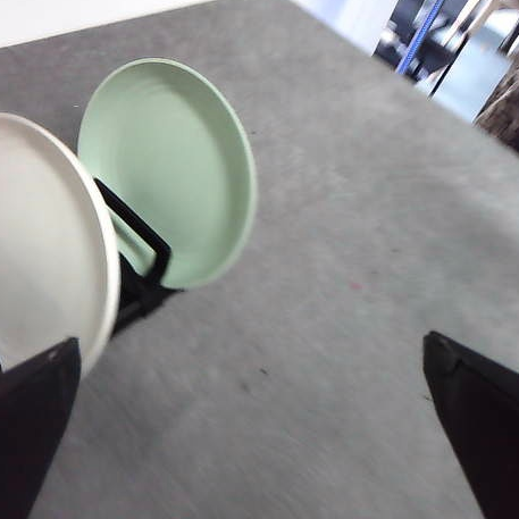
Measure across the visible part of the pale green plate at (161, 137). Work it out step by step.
Real size ≈ 19.8 cm
Edges: (114, 71), (236, 255)
Size in pixels = √((236 - 114)² + (255 - 71)²) = 221 px
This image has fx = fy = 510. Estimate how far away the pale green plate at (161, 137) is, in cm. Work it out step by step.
Distance = focal length × real size / size in pixels = 510 × 19.8 / 221 = 45.7 cm
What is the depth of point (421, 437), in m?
0.481
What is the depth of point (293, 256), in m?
0.588
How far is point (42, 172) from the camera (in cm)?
38.3
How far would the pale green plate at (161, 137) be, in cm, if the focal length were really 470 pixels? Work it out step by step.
Distance = focal length × real size / size in pixels = 470 × 19.8 / 221 = 42.1 cm
